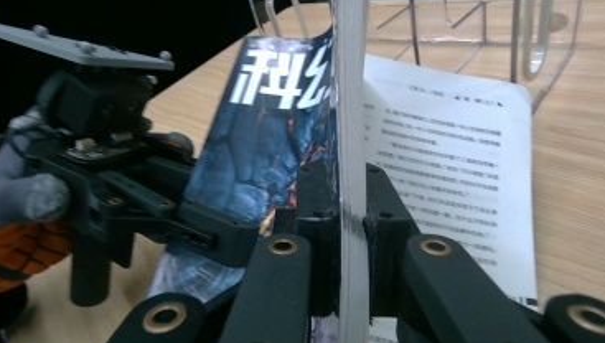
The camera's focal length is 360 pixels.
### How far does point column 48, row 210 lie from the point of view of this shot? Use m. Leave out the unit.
0.181

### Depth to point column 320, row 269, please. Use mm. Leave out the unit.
76

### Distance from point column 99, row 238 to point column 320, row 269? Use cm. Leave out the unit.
14.4

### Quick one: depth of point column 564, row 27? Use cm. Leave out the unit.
28.1

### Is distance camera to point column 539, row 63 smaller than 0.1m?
nope

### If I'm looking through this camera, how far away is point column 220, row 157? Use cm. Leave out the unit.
19.3

